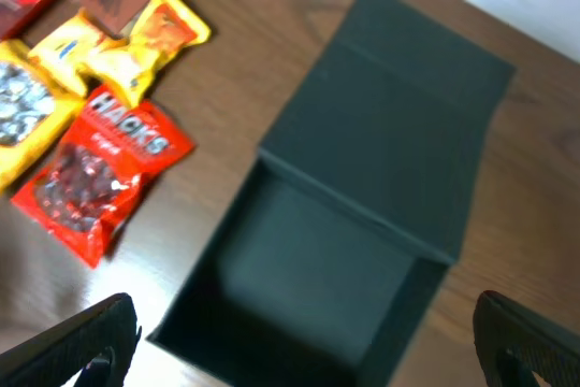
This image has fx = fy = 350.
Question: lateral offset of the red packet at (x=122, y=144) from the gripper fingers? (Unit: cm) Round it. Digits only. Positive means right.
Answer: -18

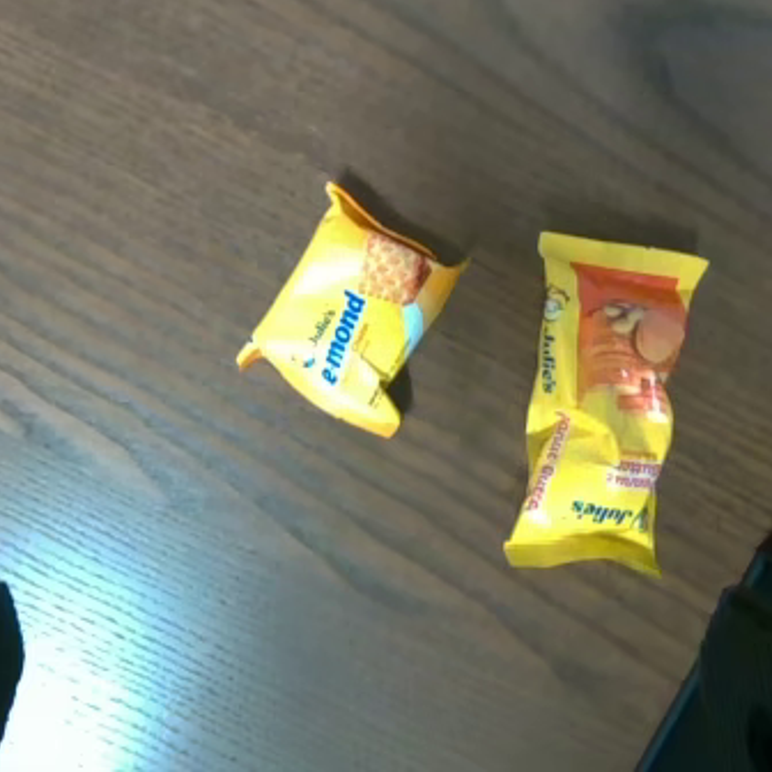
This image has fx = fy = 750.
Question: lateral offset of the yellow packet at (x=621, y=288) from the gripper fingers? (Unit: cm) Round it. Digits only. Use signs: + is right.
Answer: +10

